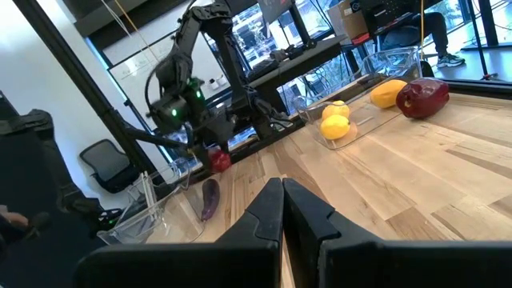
[request] How far is the red pepper at pixel (424, 96) laterally from where the fingertips are? A rough figure will do. Spell it out.
[reply] Eleven inches to the right.
[request] How far must the end effector move forward until its tips are level with the red pepper at pixel (424, 96)? A rough figure will do. Spell it out.
[reply] Fourteen inches.
